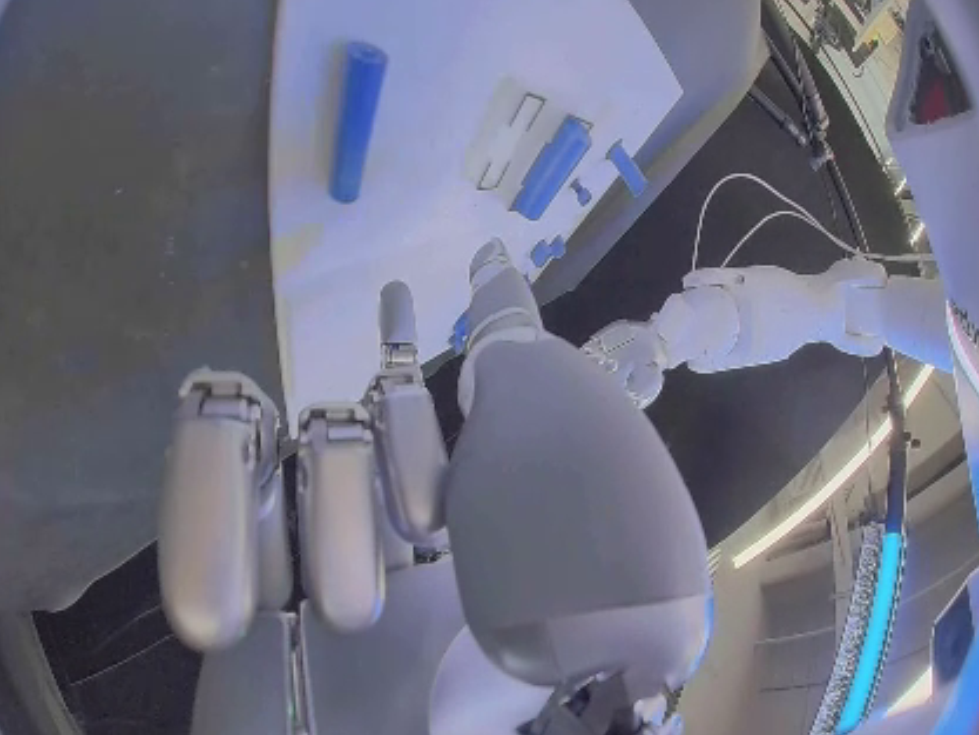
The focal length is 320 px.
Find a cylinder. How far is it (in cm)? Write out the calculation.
Pixel: (360, 118)
Edges: (345, 203), (368, 43)
Size in pixels = sqrt((368 - 345)^2 + (203 - 43)^2) = 162 px
Physical size ≈ 5.1 cm
Depth = focal length * physical size / size in pixels = 320 * 5.1 / 162 = 10.1 cm
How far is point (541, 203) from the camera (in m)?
0.204
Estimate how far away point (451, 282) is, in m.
0.301
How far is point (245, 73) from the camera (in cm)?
6.9
